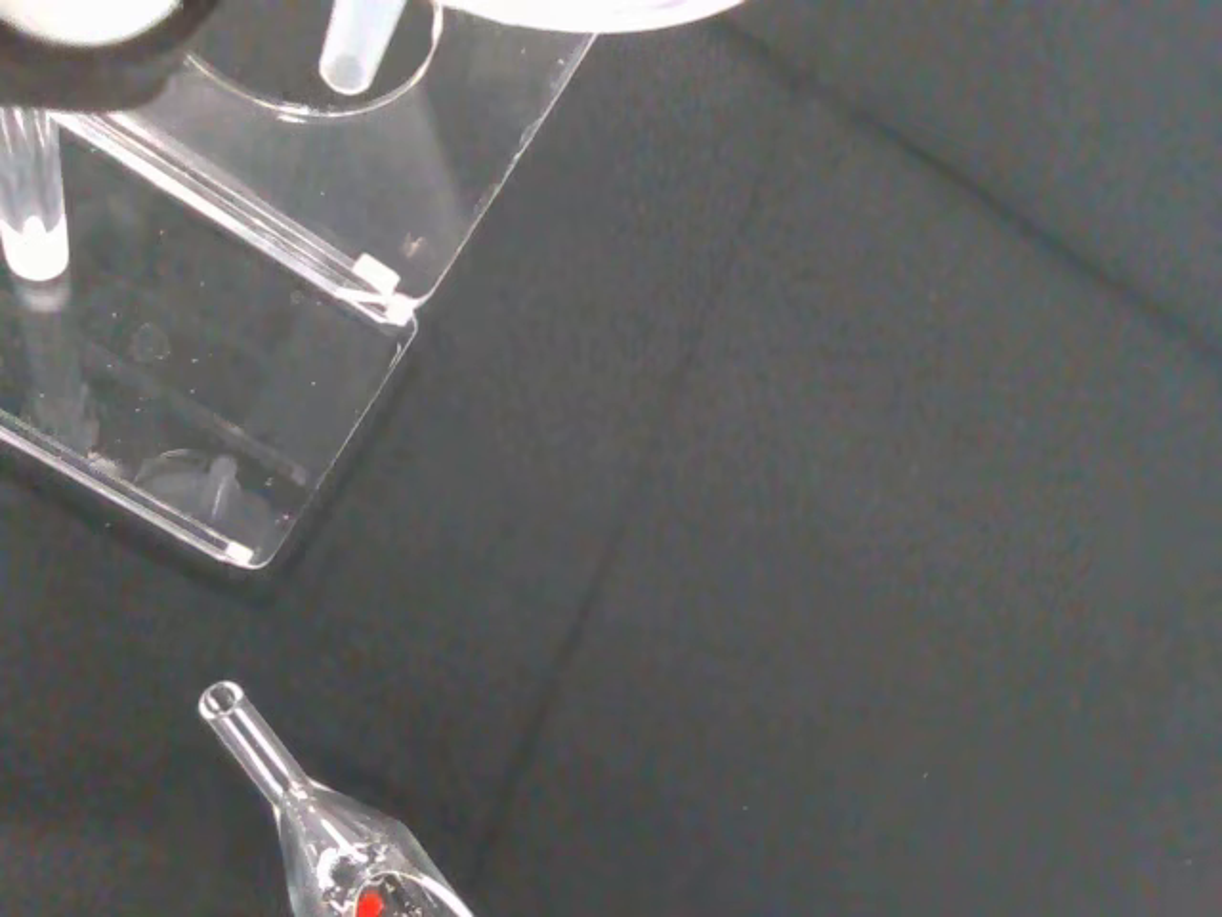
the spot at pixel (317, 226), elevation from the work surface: 18 centimeters
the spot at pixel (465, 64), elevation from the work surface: 19 centimeters
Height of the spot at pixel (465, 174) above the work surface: 19 centimeters
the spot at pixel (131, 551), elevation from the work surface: 0 centimeters
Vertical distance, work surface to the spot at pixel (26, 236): 3 centimeters
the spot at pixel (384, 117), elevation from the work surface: 18 centimeters
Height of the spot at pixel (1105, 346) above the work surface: 0 centimeters
